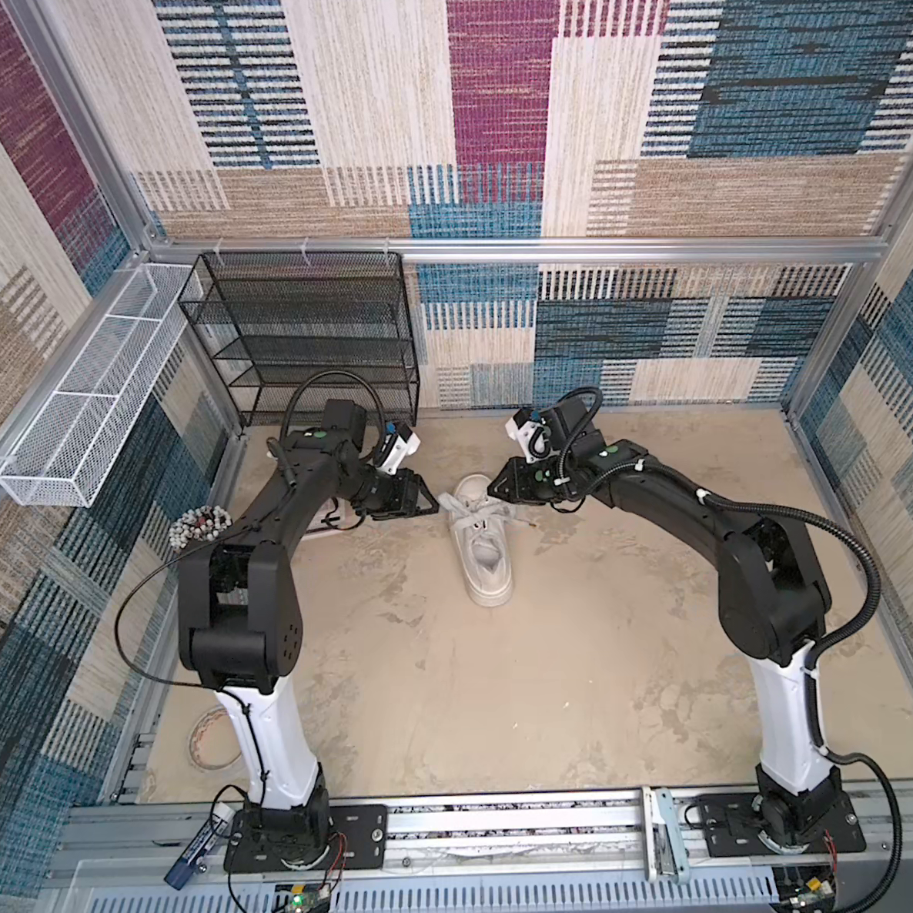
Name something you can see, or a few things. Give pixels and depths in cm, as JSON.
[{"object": "white wire mesh tray", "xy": [62, 456], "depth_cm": 71.2}]
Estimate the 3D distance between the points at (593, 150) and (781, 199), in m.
0.32
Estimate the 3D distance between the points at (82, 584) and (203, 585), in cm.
42.8
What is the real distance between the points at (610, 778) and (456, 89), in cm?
95.5
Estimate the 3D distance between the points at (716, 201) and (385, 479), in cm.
67.7
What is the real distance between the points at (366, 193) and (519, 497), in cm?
52.6
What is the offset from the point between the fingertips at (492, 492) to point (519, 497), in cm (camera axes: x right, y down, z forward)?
3.9, 0.3, -10.6
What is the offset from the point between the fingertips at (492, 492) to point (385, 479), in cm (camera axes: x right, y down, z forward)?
-15.1, -2.2, -11.3
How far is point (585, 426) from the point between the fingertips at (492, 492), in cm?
22.9
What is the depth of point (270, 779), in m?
0.61
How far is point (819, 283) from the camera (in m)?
1.05
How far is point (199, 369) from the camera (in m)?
1.12
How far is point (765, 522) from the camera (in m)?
0.58
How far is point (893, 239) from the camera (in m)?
0.94
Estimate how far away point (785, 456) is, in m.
1.15
